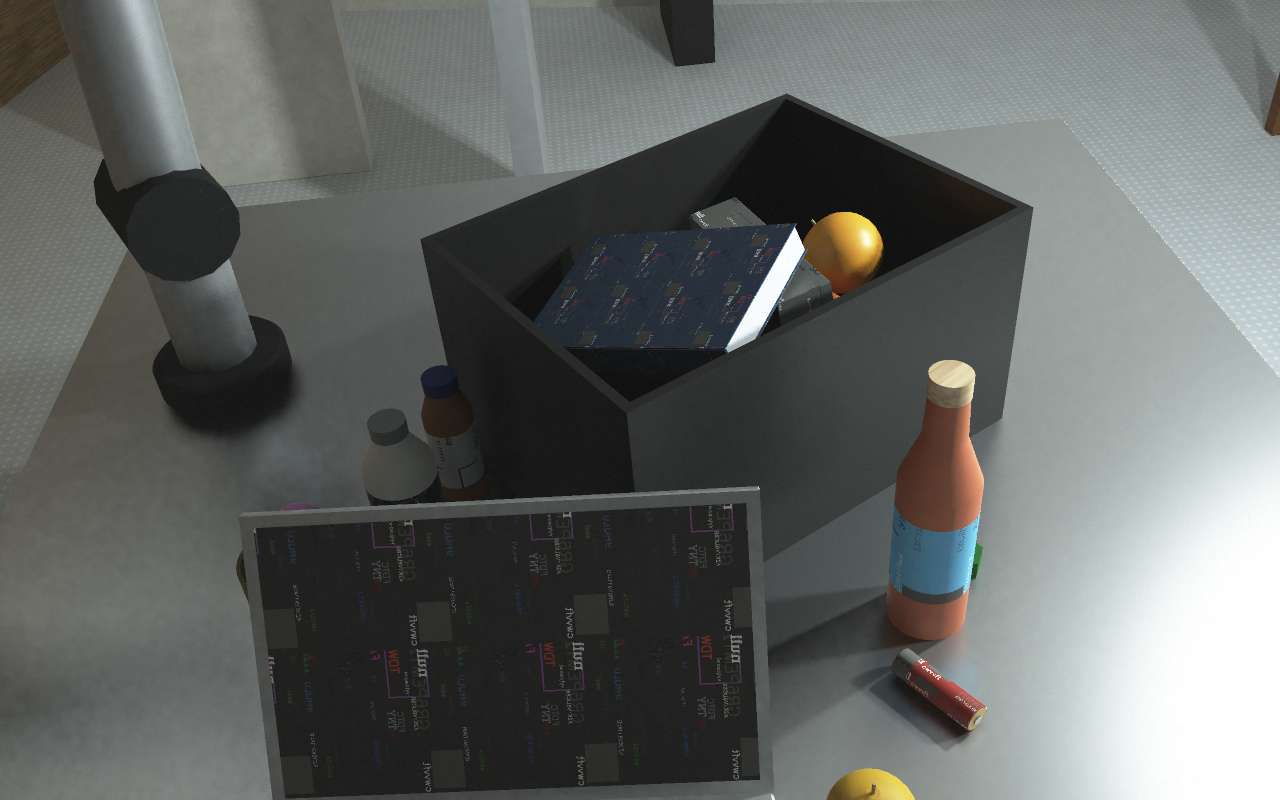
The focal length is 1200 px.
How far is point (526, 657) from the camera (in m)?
0.79
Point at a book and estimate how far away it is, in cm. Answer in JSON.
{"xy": [671, 296], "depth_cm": 95.1}
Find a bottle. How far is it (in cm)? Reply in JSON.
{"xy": [936, 512], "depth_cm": 82.3}
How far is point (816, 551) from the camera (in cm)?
98.5
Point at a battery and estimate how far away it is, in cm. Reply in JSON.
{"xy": [938, 689], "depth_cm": 84.6}
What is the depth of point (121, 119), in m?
1.02
